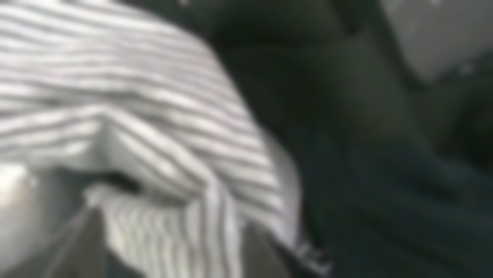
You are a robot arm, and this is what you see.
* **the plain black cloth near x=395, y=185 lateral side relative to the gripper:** right
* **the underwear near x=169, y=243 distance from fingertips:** 0.03 m
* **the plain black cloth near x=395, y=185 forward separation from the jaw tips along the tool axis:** 0.04 m
